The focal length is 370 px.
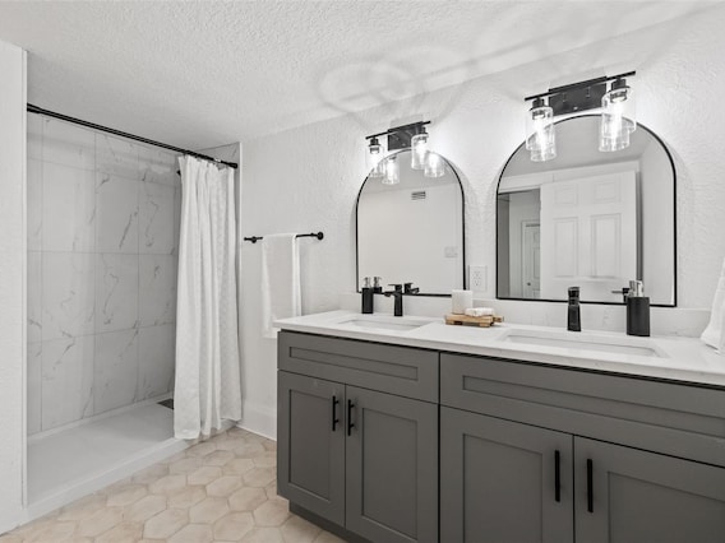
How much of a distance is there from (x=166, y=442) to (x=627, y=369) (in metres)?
2.62

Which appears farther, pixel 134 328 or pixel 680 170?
pixel 134 328

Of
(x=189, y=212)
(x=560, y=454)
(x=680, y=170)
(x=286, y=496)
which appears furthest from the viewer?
(x=189, y=212)

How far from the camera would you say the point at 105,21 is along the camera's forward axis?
151cm

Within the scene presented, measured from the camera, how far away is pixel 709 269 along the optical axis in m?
1.47

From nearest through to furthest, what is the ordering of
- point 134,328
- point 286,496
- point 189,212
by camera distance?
point 286,496 → point 189,212 → point 134,328

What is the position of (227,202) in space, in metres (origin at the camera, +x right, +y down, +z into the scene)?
(-1.04, -0.54, 2.88)

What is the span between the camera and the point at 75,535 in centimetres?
172

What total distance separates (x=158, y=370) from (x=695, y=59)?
399cm

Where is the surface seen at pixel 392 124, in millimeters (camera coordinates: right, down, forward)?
(176, -875, 2227)

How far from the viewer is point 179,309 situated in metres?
2.57

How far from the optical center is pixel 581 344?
1.52 meters

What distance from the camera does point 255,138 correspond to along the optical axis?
2833 mm

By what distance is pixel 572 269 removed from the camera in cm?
172

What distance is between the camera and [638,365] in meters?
1.09

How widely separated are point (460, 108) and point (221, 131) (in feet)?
5.64

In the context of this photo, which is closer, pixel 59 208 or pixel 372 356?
pixel 372 356

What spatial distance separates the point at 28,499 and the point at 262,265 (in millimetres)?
1720

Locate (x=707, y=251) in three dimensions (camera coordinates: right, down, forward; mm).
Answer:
(1340, -76, 1470)

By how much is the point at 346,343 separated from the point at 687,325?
54.0 inches

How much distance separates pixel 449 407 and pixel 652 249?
108 cm

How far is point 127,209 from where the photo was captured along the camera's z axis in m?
3.03

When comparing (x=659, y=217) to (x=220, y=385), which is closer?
(x=659, y=217)
